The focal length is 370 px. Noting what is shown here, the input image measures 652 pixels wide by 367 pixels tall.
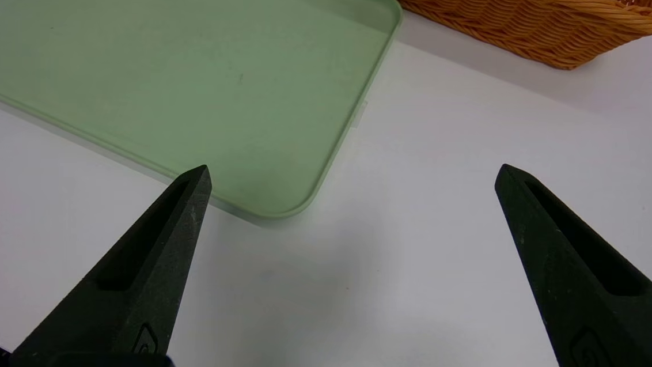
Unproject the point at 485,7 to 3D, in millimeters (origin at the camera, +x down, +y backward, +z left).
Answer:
(-158, -340, -143)

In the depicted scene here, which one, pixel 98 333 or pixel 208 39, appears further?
pixel 208 39

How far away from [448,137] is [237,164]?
0.586 feet

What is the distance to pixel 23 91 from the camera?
30.7cm

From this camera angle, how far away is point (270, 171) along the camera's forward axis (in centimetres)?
29.3

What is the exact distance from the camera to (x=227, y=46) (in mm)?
345

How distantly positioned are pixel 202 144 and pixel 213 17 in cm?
14.2

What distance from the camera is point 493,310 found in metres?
0.26

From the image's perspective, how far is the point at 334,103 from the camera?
12.86 inches

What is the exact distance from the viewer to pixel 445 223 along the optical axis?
0.942ft

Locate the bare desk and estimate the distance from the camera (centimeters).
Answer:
[409,260], 27.2 centimeters

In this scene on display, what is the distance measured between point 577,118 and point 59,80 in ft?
1.51

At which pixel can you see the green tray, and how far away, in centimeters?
(178, 70), 32.8 centimeters

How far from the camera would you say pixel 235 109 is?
0.32m

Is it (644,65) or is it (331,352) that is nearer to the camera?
(331,352)

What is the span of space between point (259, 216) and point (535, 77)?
0.963 ft

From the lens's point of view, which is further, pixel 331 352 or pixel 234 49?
pixel 234 49

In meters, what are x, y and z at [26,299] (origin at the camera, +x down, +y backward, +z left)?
(0.077, -0.239, 0.199)

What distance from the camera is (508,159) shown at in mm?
318
